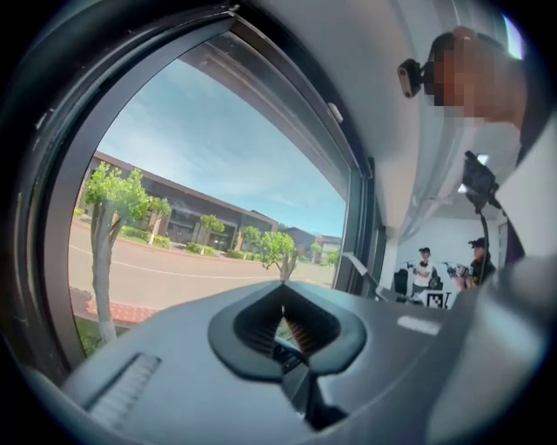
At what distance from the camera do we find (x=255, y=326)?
0.07 m

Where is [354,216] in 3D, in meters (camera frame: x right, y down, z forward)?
(0.363, -0.013, 0.578)

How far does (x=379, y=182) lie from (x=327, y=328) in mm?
1097

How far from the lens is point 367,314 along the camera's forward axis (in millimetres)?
53

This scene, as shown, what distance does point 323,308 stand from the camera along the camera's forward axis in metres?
0.06

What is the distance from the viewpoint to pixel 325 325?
61 mm

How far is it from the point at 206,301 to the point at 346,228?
637 mm

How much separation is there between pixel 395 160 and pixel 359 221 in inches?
17.54

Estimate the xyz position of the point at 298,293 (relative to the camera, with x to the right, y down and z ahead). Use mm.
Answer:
(13, 49, 80)

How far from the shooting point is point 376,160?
62.5 centimetres

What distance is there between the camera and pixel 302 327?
0.259 ft

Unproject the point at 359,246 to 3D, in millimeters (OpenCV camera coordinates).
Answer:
(367, 122, 534)

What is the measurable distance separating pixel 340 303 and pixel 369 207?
25.93 inches

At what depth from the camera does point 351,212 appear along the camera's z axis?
1.946 ft

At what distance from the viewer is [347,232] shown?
0.58 m

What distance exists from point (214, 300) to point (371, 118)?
0.72 m

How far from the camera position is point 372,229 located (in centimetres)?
55.5
